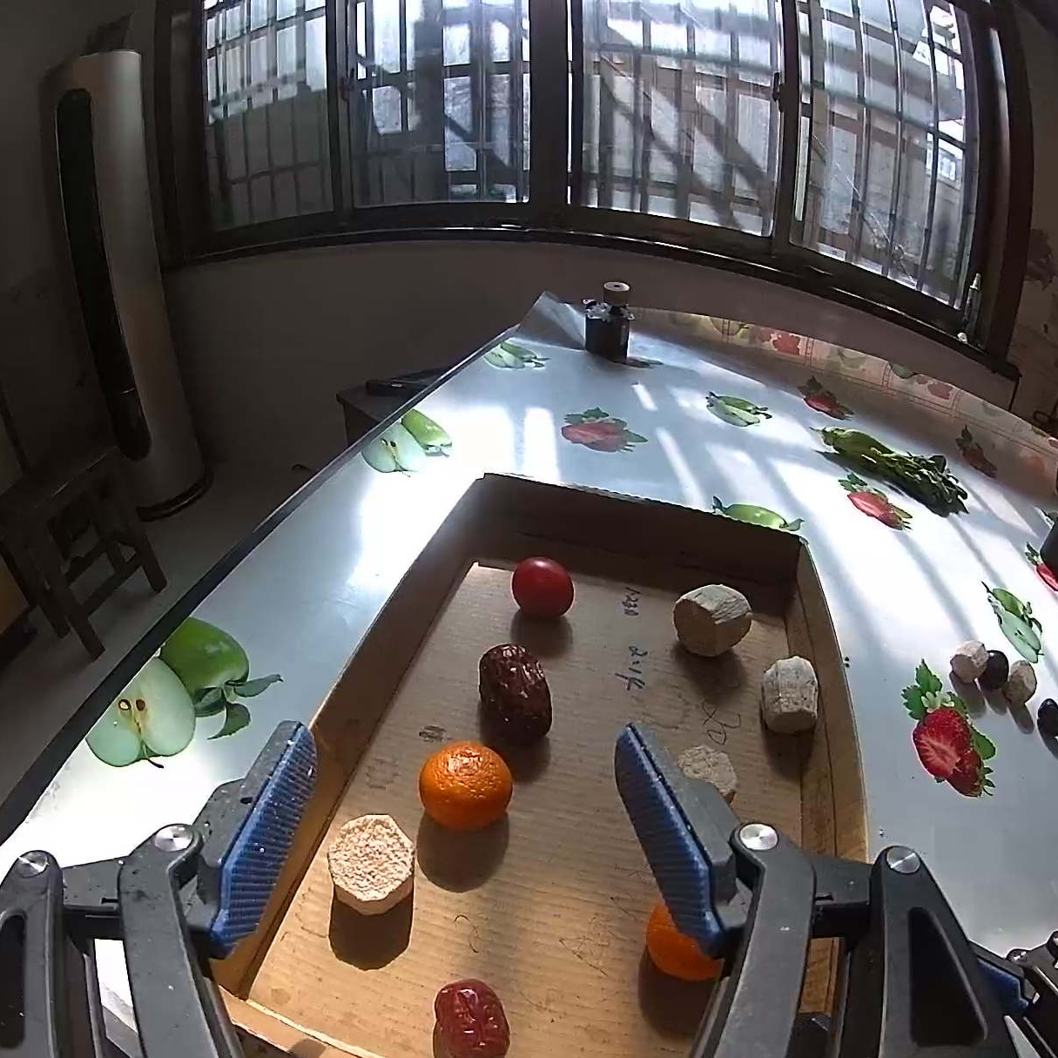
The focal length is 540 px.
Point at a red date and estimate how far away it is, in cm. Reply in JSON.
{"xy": [470, 1024], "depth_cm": 12.1}
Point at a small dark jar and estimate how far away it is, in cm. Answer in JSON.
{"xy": [608, 323], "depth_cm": 59.8}
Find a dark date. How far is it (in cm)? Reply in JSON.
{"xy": [514, 693], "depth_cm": 21.2}
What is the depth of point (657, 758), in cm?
9.6
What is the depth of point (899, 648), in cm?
25.1
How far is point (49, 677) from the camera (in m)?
1.160
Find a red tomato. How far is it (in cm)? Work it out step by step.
Position in the image: (542, 586)
Endpoints: (511, 589), (574, 589)
Size in the image = 574 - 511 = 63 px
Physical size ≈ 3.1 cm
Distance = focal length * physical size / size in the image = 540 * 3.1 / 63 = 26.6 cm
